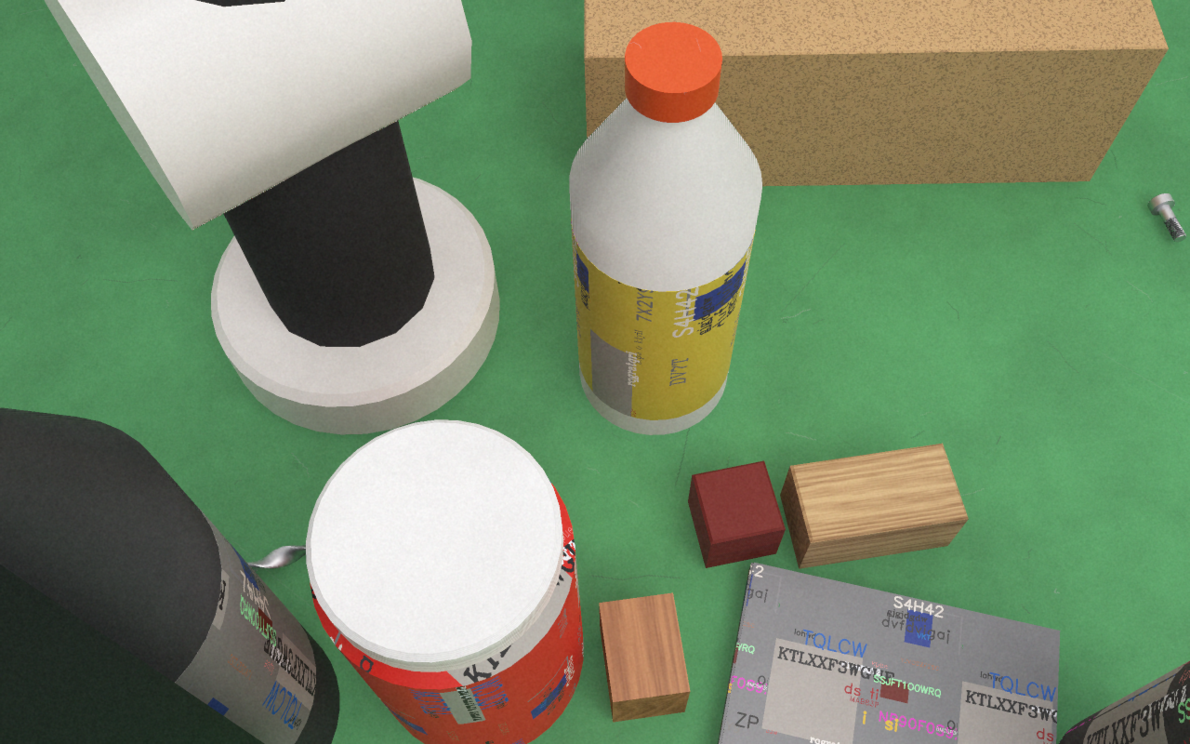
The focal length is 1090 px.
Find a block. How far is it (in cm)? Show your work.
Position in the image: (735, 514)
Edges: (726, 467), (745, 559)
Apparent span = √((745 - 726)² + (559 - 467)²) = 94 px
Actual span ≈ 4.0 cm
Distance = focal length × actual span / apparent span = 1090 × 4.0 / 94 = 46.4 cm
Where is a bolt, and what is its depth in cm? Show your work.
Position in the image: (1167, 215)
Edges: (1156, 195), (1179, 241)
Apparent span = √((1179 - 1156)² + (241 - 195)²) = 51 px
Actual span ≈ 2.5 cm
Distance = focal length × actual span / apparent span = 1090 × 2.5 / 51 = 53.4 cm
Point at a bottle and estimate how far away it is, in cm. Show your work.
Position in the image: (662, 237)
Edges: (571, 212), (752, 244)
Apparent span = √((752 - 571)² + (244 - 212)²) = 184 px
Actual span ≈ 6.5 cm
Distance = focal length × actual span / apparent span = 1090 × 6.5 / 184 = 38.5 cm
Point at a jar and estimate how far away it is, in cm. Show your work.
Position in the image: (451, 582)
Edges: (313, 596), (576, 573)
Apparent span = √((576 - 313)² + (596 - 573)²) = 264 px
Actual span ≈ 7.9 cm
Distance = focal length × actual span / apparent span = 1090 × 7.9 / 264 = 32.6 cm
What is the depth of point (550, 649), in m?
0.343
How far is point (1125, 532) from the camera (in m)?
0.463
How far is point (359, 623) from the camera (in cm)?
30.8
